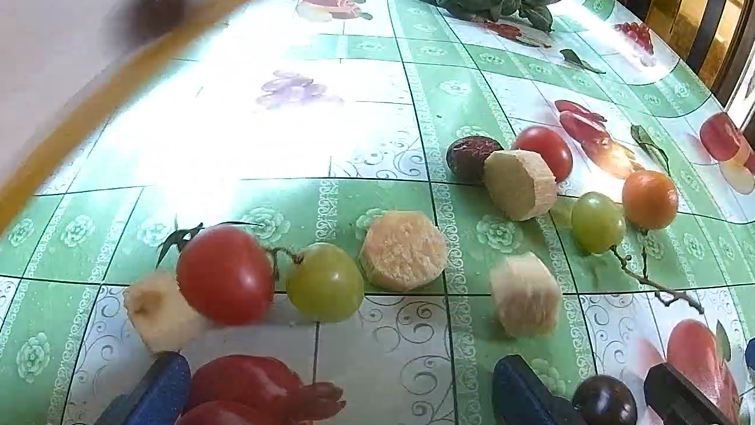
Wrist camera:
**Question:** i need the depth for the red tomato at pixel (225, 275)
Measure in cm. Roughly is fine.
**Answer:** 11 centimeters

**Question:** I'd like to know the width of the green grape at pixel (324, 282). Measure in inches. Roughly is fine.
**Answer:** 1 inch

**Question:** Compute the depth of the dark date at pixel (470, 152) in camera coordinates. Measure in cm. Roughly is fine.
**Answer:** 15 centimeters

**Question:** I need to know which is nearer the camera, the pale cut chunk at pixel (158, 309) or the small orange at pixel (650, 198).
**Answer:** the pale cut chunk

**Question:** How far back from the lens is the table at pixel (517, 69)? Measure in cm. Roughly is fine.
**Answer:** 25 centimeters

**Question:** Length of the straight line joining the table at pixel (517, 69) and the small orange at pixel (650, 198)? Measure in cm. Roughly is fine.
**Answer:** 17 centimeters

